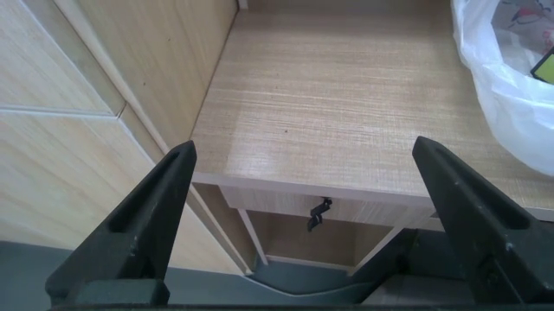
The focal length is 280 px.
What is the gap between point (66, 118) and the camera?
0.709 ft

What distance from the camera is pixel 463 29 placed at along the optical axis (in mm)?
273

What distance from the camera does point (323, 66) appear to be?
373mm

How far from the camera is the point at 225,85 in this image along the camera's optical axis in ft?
1.186

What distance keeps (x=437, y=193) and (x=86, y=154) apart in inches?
11.21

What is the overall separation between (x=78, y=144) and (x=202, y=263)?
1.670 ft

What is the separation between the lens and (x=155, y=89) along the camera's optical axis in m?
0.242

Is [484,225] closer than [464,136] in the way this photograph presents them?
Yes

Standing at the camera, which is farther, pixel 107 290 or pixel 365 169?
pixel 365 169

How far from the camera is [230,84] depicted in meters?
0.362

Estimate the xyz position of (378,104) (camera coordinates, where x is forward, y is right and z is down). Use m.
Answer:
(0.336, 0.123, -0.067)

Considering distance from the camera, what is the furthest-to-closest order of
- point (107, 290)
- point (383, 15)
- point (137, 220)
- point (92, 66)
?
point (383, 15), point (92, 66), point (137, 220), point (107, 290)

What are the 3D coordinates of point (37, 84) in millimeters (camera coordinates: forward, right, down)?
(186, -158, -51)

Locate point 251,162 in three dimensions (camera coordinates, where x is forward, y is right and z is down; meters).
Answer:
(0.303, -0.026, 0.003)

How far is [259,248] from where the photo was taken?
676 millimetres

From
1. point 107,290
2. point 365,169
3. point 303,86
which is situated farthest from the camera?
point 303,86

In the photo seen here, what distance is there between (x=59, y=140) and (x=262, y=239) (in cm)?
51.3

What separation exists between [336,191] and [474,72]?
174 millimetres

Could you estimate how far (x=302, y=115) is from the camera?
332 mm

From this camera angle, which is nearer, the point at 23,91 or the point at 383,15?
the point at 23,91

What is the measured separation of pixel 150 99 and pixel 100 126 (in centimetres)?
4.3

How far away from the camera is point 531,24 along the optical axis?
36.8 centimetres

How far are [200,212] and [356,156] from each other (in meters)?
0.219
